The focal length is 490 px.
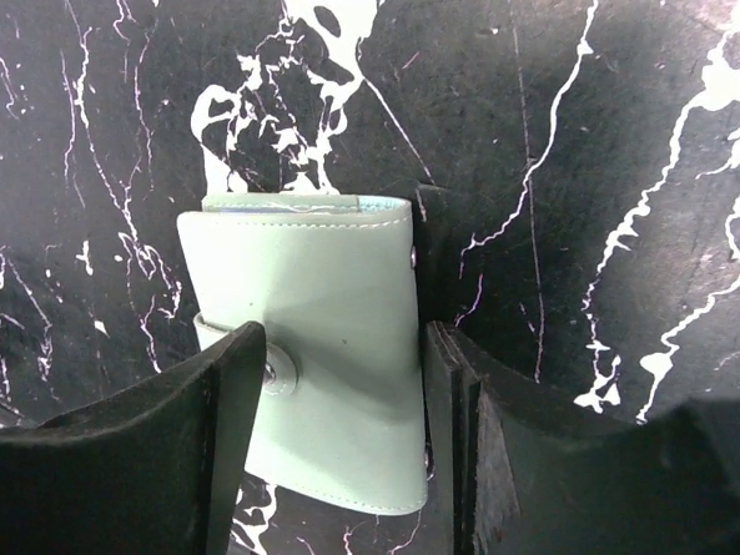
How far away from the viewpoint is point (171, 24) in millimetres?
148

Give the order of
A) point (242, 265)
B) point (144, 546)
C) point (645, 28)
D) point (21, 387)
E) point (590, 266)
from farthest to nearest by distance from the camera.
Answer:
point (21, 387) > point (242, 265) > point (590, 266) > point (645, 28) > point (144, 546)

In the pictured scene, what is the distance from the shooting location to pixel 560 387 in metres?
0.143

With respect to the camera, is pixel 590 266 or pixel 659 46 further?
pixel 590 266

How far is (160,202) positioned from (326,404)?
0.310ft

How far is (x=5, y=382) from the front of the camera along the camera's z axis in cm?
28.0

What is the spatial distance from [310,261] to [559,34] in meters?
0.083

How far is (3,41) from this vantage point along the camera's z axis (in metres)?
0.178

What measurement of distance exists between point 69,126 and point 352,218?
126 mm

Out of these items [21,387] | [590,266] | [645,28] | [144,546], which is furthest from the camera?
[21,387]

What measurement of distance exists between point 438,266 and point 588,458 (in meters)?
0.098

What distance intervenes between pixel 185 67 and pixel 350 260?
0.082 m

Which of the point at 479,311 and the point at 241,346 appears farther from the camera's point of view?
the point at 479,311

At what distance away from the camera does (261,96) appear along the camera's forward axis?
0.145 m

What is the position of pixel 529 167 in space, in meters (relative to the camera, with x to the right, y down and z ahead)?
(0.040, -0.028, 0.123)

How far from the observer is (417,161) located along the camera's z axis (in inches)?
5.29

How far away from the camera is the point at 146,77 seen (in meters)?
0.159

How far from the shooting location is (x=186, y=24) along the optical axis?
0.478 ft

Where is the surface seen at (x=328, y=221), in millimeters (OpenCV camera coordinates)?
(-11, -15, 131)

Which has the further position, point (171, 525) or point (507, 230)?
point (507, 230)

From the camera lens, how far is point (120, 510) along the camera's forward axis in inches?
2.40

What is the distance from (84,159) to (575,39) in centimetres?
17.3

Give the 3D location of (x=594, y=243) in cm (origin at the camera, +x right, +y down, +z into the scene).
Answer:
(5.7, -0.9, 12.4)
